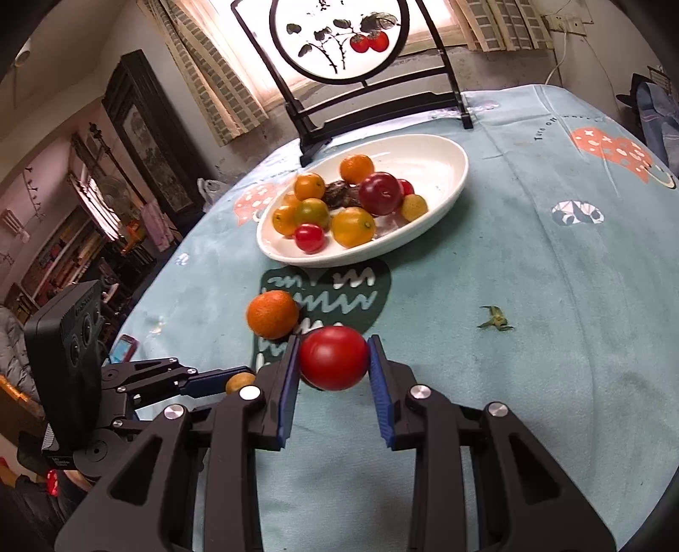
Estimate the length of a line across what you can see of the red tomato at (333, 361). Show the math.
Actual size: about 2.9 cm
Edges: (333, 325), (333, 391)
Size in the image = 391 - 325 = 66 px
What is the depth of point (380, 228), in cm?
24.6
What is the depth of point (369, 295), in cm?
20.6
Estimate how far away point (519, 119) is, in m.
0.285
